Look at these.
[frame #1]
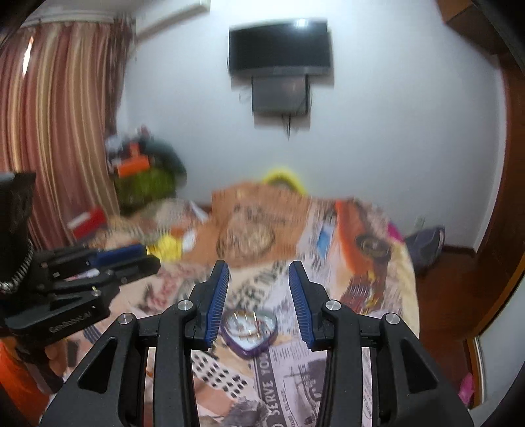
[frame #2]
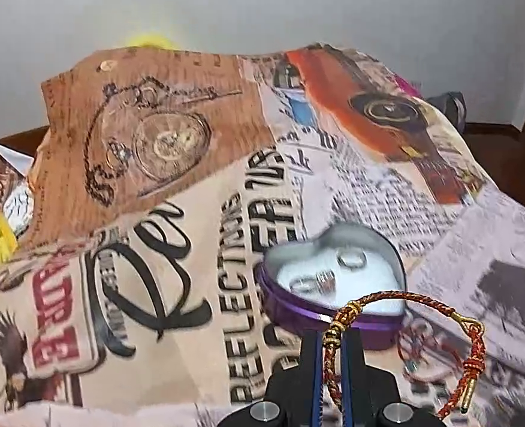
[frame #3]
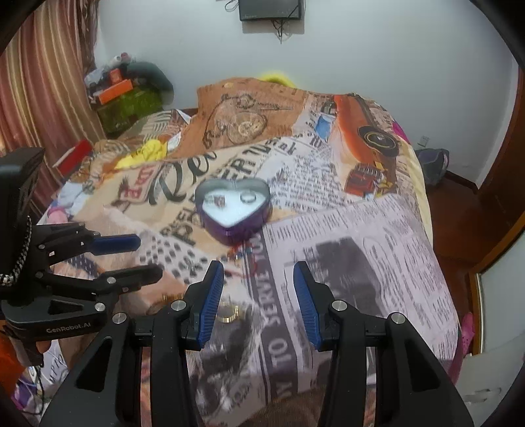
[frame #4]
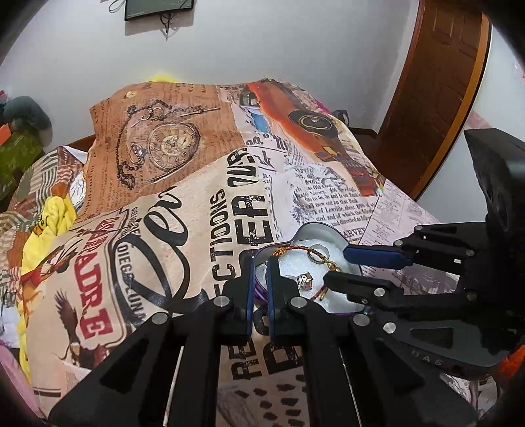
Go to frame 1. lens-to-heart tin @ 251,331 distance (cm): 31.0
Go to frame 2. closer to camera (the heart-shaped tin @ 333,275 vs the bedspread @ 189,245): heart-shaped tin
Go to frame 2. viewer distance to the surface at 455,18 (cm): 142.5
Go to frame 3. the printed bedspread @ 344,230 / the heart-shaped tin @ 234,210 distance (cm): 14.7
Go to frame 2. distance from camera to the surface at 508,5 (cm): 138.7
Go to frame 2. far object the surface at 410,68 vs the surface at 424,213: surface at 410,68
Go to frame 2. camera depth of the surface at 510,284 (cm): 25.5
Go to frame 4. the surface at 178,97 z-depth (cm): 44.2
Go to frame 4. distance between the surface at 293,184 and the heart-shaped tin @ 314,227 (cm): 9.6
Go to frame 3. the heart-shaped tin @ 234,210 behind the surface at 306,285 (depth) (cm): 16.0
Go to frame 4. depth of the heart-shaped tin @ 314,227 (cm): 19.5
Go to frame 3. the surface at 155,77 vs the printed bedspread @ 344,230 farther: surface at 155,77
